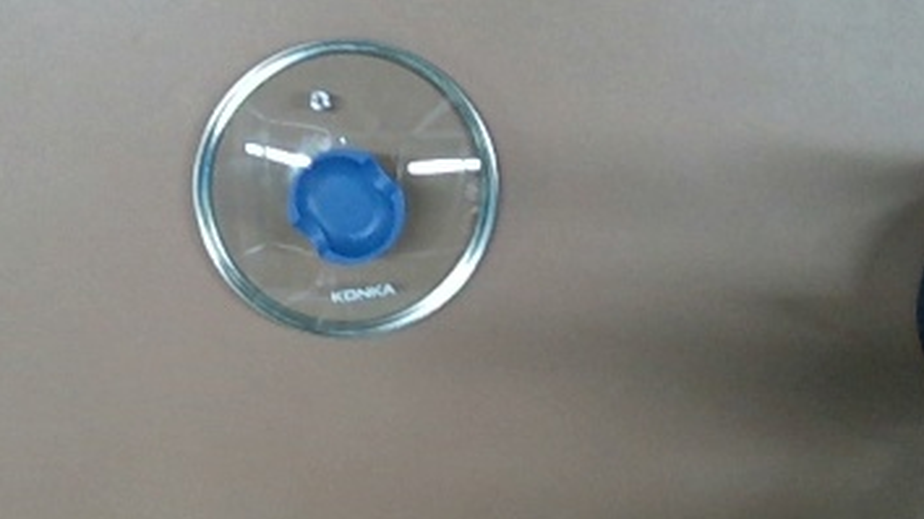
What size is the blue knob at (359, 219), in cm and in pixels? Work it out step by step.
Real size ~ 6.1 cm
Edges: (310, 165), (388, 252)
Size in the image = sqrt((388 - 310)**2 + (252 - 165)**2) = 117 px
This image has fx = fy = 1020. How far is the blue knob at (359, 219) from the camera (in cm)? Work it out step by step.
Depth = focal length * real size / size in the image = 1020 * 6.1 / 117 = 53.2 cm
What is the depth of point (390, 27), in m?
0.563
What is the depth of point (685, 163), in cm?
57.9
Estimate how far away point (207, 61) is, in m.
0.567
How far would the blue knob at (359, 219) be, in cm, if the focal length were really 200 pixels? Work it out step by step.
Depth = focal length * real size / size in the image = 200 * 6.1 / 117 = 10.4 cm
